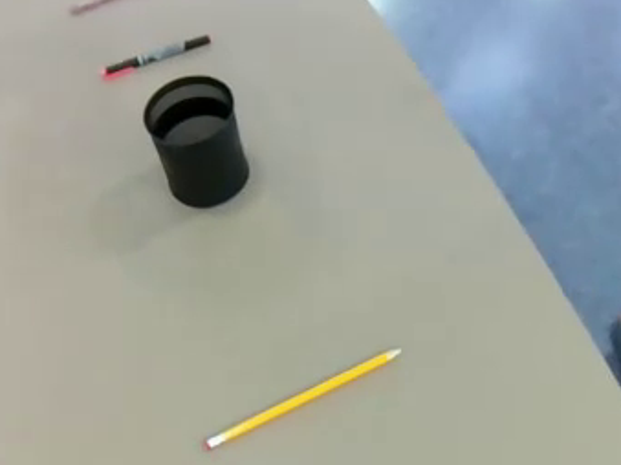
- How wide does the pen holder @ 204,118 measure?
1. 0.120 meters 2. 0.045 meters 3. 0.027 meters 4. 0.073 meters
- 4
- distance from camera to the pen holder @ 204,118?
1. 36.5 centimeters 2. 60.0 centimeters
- 2
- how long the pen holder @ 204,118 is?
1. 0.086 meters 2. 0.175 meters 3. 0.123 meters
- 3
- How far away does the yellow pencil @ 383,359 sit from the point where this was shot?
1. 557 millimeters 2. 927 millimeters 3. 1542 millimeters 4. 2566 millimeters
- 1
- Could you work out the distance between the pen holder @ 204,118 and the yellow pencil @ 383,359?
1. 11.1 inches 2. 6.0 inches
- 1
